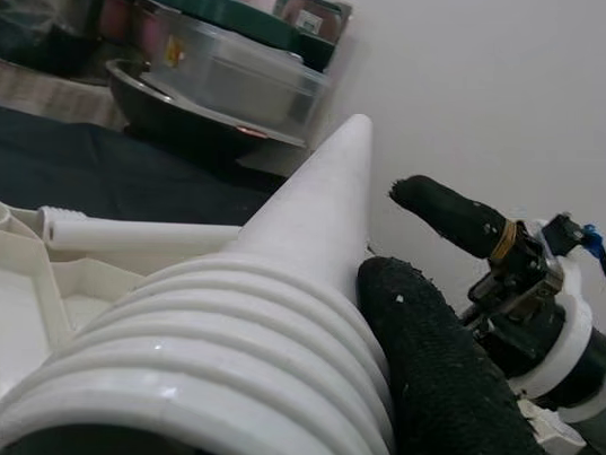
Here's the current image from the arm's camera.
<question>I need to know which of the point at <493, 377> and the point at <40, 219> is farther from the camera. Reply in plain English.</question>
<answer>Between the point at <40, 219> and the point at <493, 377>, the one that lies farther from the camera is the point at <40, 219>.</answer>
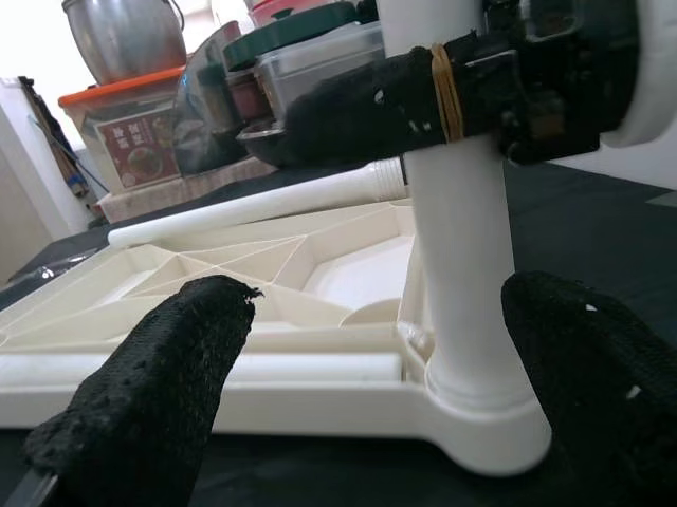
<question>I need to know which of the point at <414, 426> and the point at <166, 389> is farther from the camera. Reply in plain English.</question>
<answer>Between the point at <166, 389> and the point at <414, 426>, the one that lies farther from the camera is the point at <414, 426>.</answer>
